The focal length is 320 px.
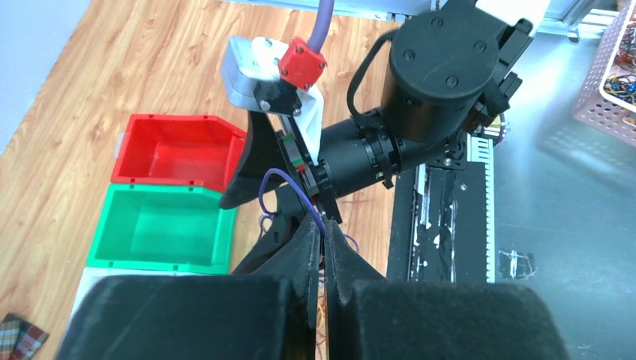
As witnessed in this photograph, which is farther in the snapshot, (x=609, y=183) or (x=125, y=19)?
(x=125, y=19)

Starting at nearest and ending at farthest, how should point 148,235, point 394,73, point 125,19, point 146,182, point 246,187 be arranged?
point 394,73, point 246,187, point 146,182, point 148,235, point 125,19

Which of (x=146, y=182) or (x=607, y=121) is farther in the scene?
(x=607, y=121)

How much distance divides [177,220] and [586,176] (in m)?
0.709

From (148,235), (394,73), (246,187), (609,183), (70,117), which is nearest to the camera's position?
(394,73)

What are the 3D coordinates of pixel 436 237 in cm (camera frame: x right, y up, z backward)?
(18.4, -8.8, -52.7)

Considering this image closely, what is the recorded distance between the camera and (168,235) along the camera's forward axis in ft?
1.719

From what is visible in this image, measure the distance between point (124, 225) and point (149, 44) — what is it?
0.394m

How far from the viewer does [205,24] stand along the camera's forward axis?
68.7 cm

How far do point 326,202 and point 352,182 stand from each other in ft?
0.096

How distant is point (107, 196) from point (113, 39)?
1.310 ft

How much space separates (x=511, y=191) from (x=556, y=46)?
0.360 m

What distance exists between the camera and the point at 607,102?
0.532 meters

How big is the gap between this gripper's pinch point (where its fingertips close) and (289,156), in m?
0.074

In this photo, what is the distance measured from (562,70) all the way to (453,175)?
34.5 centimetres

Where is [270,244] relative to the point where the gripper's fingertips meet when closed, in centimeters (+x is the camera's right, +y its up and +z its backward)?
(-3.8, -2.6, -8.5)

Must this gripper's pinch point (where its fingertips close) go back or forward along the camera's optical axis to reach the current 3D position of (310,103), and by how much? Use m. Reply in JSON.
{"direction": "forward", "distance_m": 0.039}

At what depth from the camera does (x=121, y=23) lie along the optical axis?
68.5 cm

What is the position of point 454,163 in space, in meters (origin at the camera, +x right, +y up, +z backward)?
(0.229, 0.036, -0.567)

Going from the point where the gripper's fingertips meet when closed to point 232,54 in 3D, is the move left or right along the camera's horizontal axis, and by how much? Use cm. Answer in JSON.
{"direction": "left", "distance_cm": 5.0}

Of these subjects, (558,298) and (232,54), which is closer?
(232,54)

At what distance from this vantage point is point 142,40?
66.9 centimetres

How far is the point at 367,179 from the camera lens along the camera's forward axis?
24.4 cm

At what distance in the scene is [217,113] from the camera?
1.996 feet

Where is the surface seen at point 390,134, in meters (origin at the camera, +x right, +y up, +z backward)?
(0.049, 0.036, -0.236)

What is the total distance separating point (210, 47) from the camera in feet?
2.177

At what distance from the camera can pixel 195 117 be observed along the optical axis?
0.517 meters
